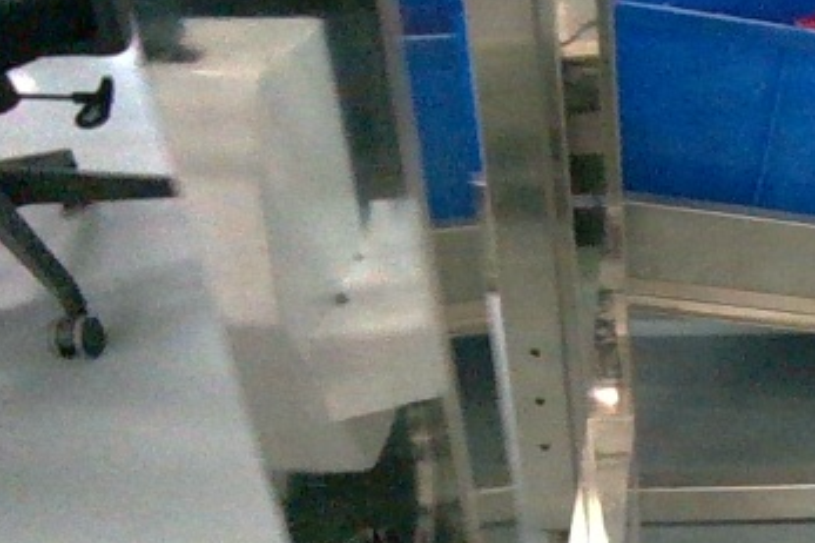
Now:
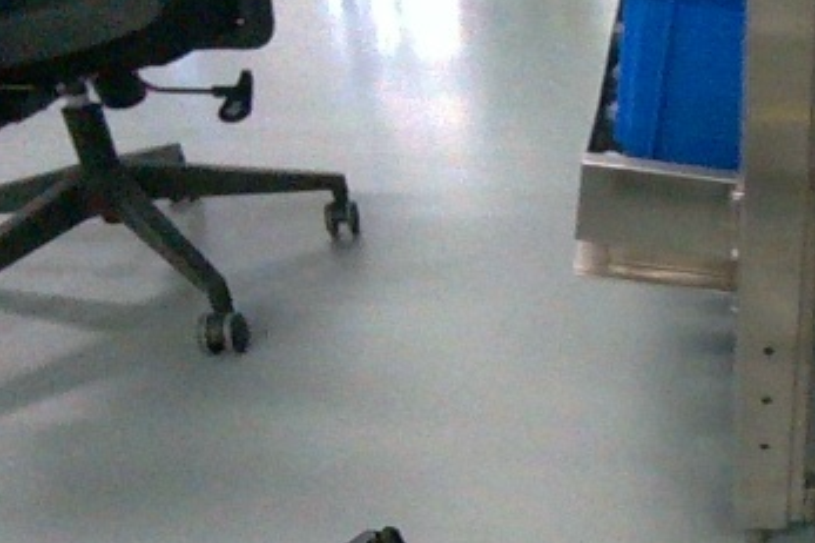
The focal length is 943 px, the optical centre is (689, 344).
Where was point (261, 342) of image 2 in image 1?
[119, 345]
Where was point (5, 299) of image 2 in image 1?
out of view
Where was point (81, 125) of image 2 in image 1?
out of view
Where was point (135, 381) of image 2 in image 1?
out of view
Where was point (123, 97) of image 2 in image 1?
out of view
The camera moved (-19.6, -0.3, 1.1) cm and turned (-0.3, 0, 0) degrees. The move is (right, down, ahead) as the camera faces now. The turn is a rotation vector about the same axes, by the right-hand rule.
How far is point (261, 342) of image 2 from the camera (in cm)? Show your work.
Same point in image 1: (119, 345)
Lens distortion: small
Without the rotation = (119, 345) rotated by (0.3, 0, 0) degrees = (119, 340)
Disparity in x = 119 − 261 = -142 px
Pixels from centre = 119 − 689 = -570 px
Depth = (focal length × move right − pixels from centre × move ahead) ÷ disparity = (943 × (-19.6) − (-570) × 1.1) ÷ (-142) = (-18482.8 − (-627)) ÷ (-142) = -17855.8 ÷ (-142) = 125.7 cm
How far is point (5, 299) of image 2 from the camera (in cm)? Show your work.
Same point in image 1: out of view, so can't triangulate
Depth ≈ 134.2 cm
